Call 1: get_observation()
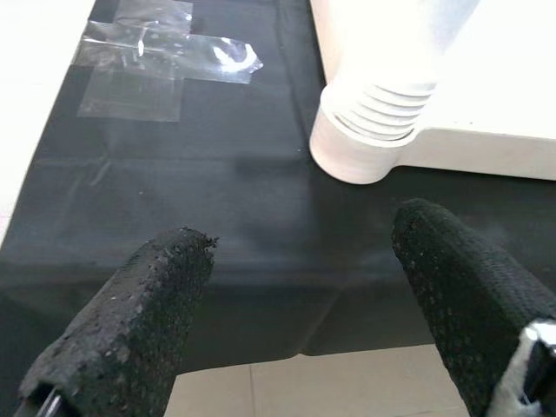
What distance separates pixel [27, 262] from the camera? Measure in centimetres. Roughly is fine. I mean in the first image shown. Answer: about 15 centimetres
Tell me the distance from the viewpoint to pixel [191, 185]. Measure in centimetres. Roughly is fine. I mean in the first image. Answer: about 19 centimetres
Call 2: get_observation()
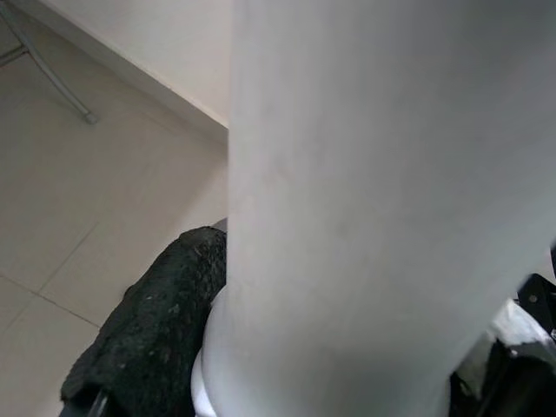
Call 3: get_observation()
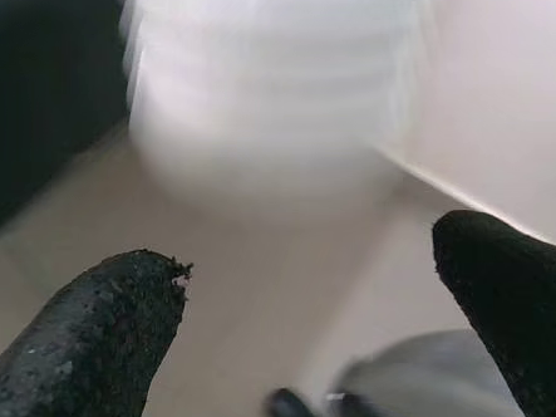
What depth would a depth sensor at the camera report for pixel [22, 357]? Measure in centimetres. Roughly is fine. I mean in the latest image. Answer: about 6 centimetres
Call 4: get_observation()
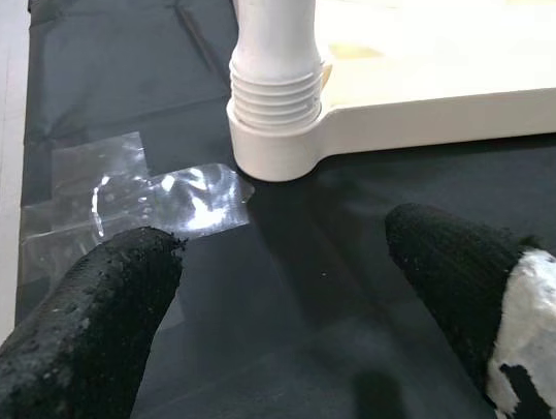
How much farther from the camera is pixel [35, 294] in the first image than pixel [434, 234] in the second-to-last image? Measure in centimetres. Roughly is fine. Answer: 4 centimetres
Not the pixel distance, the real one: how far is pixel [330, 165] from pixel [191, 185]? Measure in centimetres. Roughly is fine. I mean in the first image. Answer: about 8 centimetres
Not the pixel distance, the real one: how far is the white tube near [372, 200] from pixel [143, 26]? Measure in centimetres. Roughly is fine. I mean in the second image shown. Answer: about 99 centimetres
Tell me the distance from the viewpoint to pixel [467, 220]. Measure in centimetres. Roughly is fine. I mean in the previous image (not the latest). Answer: about 10 centimetres
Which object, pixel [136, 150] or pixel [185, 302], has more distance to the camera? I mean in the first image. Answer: pixel [136, 150]
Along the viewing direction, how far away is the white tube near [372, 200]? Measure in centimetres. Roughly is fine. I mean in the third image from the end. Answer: about 6 centimetres
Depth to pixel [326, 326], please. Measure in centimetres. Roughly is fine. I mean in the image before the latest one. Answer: about 91 centimetres
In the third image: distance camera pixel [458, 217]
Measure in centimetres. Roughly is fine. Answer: about 10 centimetres
